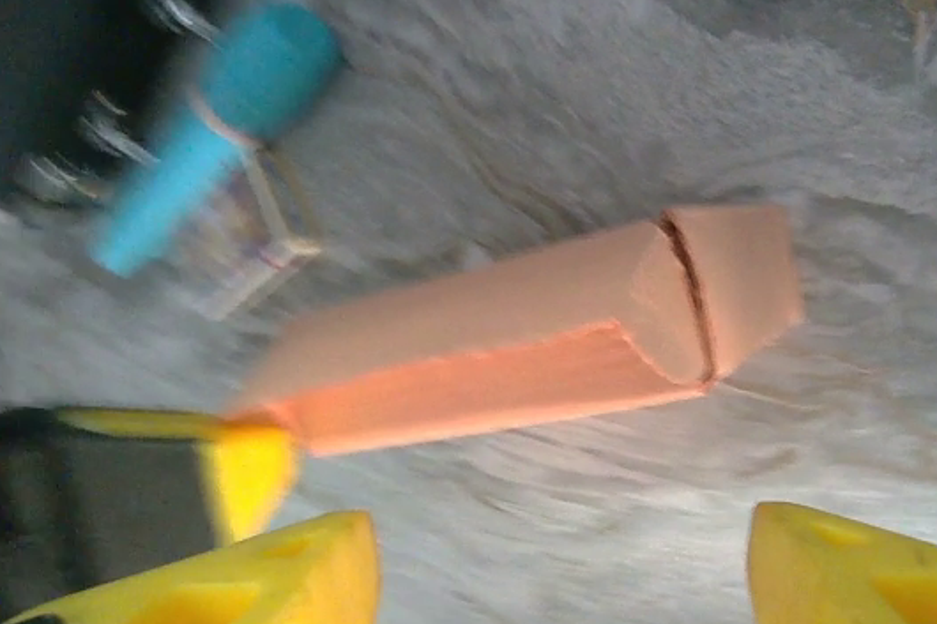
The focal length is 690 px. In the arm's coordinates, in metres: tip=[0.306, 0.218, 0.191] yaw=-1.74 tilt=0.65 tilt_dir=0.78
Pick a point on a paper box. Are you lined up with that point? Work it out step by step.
Paper box: at (630, 315)
Where the gripper would land if it went straight down: (823, 340)
Gap right in the image ≈ -0.011 m
Gap up in the image ≈ 0.025 m
Image right, in the arm's axes = (cos(yaw), sin(yaw)) = (cos(-1.74), sin(-1.74)) = (-0.168, -0.986)
Image up, in the arm's axes = (-sin(yaw), cos(yaw)) = (0.986, -0.168)
Move = gap right * image right + gap up * image up = -0.011 * (-0.168, -0.986) + 0.025 * (0.986, -0.168) = (0.026, 0.007) m
Target = tip + move = (0.306, 0.218) + (0.026, 0.007) = (0.332, 0.225) m
Distance to move = sqrt(0.026^2 + 0.007^2) = 0.027 m
Lined up (within 0.02 m)? 0.027 >= 0.02, so no
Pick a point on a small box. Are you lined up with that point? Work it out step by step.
Small box: at (253, 235)
Where the gripper would land if it went straight down: (823, 340)
Gap right in the image ≈ -0.279 m
Gap up in the image ≈ 0.041 m
Image right, in the arm's axes = (cos(yaw), sin(yaw)) = (cos(-1.74), sin(-1.74)) = (-0.168, -0.986)
Image up, in the arm's axes = (-sin(yaw), cos(yaw)) = (0.986, -0.168)
Move = gap right * image right + gap up * image up = -0.279 * (-0.168, -0.986) + 0.041 * (0.986, -0.168) = (0.087, 0.268) m
Target = tip + move = (0.306, 0.218) + (0.087, 0.268) = (0.393, 0.486) m
Distance to move = sqrt(0.087^2 + 0.268^2) = 0.282 m
Lined up (within 0.02 m)? 0.282 >= 0.02, so no
